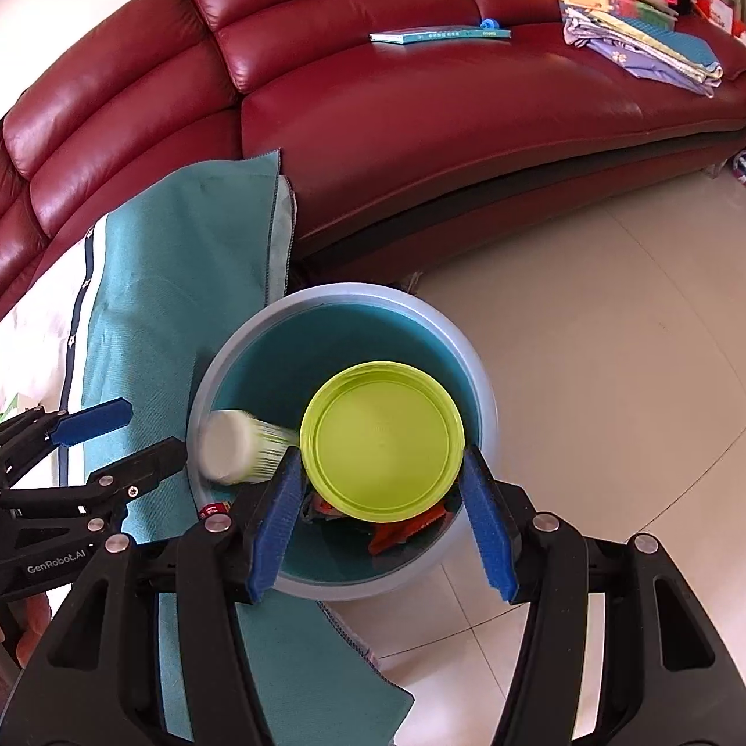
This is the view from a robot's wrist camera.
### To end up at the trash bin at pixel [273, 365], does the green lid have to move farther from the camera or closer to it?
farther

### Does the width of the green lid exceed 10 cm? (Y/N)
N

